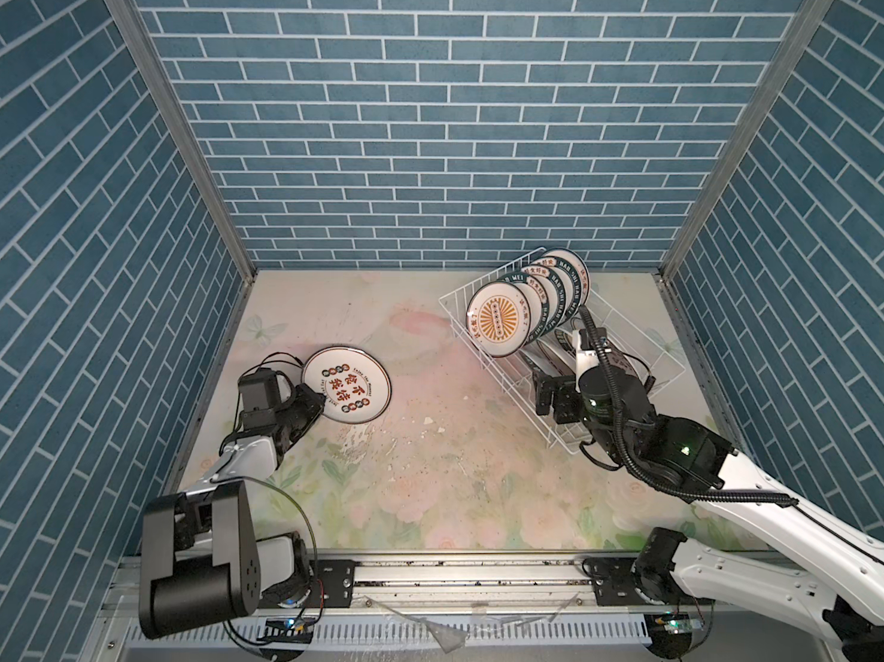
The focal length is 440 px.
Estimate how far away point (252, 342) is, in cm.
108.6
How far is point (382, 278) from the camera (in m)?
1.230
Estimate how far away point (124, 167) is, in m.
0.787
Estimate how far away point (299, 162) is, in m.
1.012
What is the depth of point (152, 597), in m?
0.412
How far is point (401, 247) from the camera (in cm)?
121.4
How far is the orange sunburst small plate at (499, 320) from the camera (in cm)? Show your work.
Actual span ≈ 17.8 cm
Endpoints: (499, 282), (499, 357)
Apparent span = 357 − 282 = 75 px
Distance from the camera = focal length × actual span / apparent span = 440 × 17.8 / 75 = 104.4 cm
